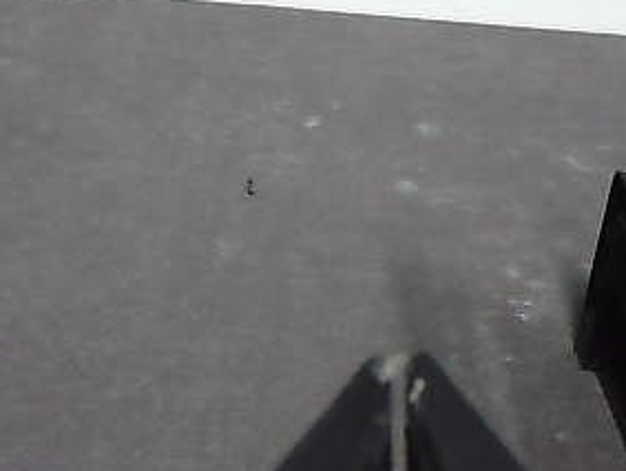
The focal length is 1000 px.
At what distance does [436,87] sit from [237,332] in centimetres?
28.0

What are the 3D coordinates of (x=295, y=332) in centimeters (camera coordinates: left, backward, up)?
(0.6, -38.4, -3.6)

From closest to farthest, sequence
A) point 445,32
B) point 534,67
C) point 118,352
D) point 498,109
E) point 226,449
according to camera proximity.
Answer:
point 226,449
point 118,352
point 498,109
point 534,67
point 445,32

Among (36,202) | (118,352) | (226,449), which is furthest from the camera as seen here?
(36,202)

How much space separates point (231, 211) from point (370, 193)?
0.228 ft

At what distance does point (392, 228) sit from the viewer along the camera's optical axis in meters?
0.457

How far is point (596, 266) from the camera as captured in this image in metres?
0.367

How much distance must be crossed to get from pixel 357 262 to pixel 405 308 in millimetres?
38

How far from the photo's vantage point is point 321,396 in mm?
353

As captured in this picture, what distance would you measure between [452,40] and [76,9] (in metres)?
0.257

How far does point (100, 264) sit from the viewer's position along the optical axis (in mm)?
418

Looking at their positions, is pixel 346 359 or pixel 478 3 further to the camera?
pixel 478 3

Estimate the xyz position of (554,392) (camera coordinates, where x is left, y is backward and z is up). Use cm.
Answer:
(-8.7, -36.2, -5.7)

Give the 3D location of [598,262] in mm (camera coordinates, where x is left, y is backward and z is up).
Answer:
(-105, -364, -10)

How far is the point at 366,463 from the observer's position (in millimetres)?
97

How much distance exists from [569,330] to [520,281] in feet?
0.119

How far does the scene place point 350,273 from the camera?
42.2 centimetres

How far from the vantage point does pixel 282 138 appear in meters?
0.531

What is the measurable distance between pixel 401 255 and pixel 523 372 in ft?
0.284

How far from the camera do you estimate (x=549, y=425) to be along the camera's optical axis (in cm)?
34.7

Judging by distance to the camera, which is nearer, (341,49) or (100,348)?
(100,348)

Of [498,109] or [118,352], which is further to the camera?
[498,109]

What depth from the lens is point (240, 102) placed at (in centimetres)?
56.8
